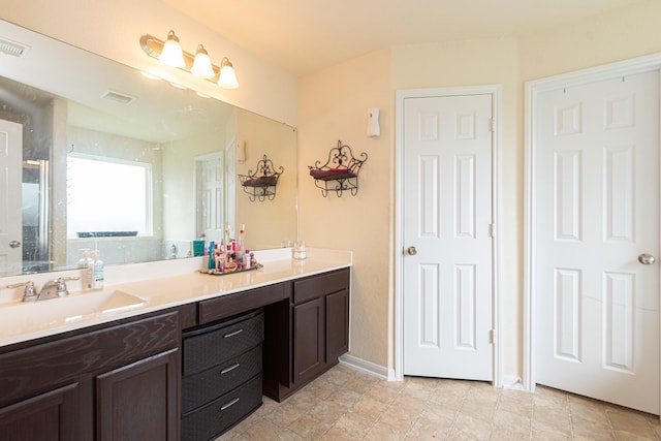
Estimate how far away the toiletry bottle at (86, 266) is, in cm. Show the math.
Opposite edges: (85, 248), (85, 290)
Actual size ≈ 20.2 cm
Apparent size = 290 - 248 = 42 px
Focal length ≈ 300 px
Depth = focal length × actual size / apparent size = 300 × 20.2 / 42 = 144.3 cm
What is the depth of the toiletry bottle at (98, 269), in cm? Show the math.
Opposite edges: (97, 250), (97, 289)
Actual size ≈ 19.3 cm
Apparent size = 289 - 250 = 39 px
Depth = focal length × actual size / apparent size = 300 × 19.3 / 39 = 148.5 cm
